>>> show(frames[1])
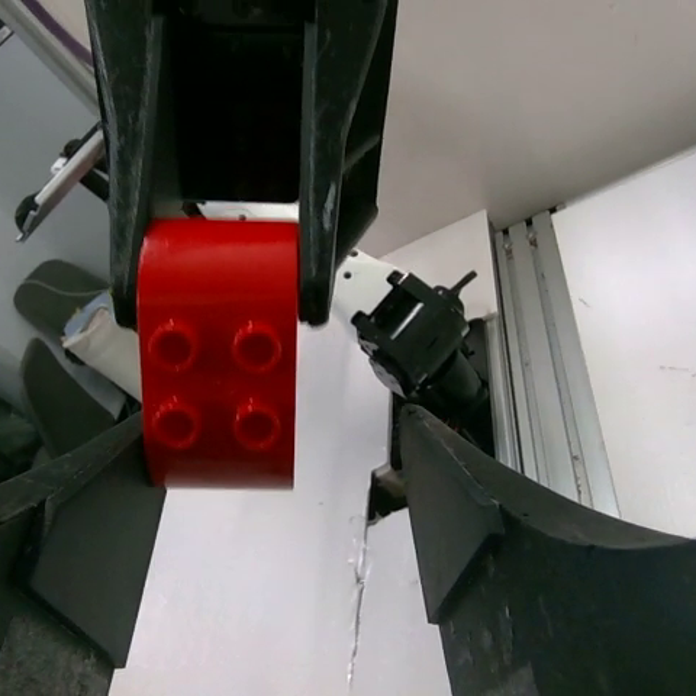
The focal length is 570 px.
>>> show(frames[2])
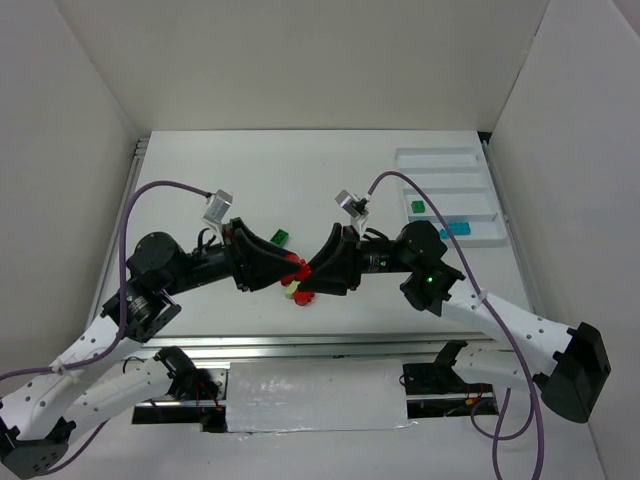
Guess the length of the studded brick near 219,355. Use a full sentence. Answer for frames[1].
The overall length of the studded brick near 219,355 works out to 2.2 inches.

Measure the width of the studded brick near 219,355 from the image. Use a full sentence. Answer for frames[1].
The studded brick near 219,355 has a width of 1.2 inches.

